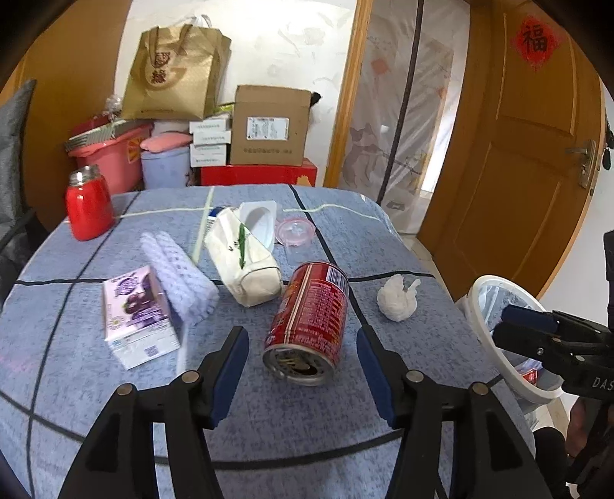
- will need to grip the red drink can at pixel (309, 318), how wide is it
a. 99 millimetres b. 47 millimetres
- b. 47 millimetres
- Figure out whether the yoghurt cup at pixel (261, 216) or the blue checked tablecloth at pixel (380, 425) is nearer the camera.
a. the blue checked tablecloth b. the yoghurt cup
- a. the blue checked tablecloth
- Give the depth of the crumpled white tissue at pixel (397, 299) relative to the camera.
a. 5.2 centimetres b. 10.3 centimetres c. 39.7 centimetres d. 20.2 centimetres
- d. 20.2 centimetres
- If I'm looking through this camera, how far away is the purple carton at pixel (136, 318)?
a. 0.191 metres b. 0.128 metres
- b. 0.128 metres
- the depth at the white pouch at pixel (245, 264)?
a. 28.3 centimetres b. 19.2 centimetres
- b. 19.2 centimetres
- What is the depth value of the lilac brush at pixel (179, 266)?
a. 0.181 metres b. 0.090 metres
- a. 0.181 metres
